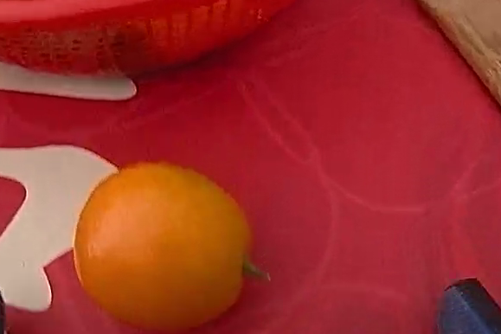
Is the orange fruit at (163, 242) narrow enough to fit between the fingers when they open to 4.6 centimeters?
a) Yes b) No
a
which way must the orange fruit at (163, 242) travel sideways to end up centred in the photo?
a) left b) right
b
